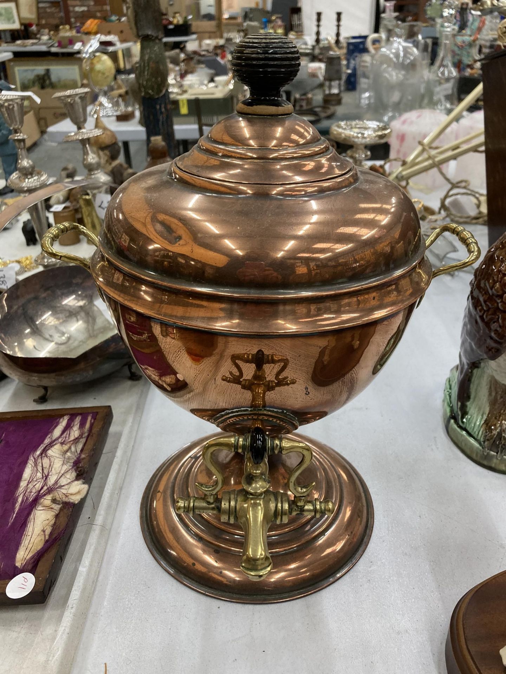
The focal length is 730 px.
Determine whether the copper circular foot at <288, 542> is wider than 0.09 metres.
Yes

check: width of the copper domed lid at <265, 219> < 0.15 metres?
No

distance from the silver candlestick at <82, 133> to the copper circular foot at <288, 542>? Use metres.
0.645 metres

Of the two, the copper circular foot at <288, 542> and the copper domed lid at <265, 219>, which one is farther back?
The copper circular foot

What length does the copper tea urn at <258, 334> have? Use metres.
0.413 metres

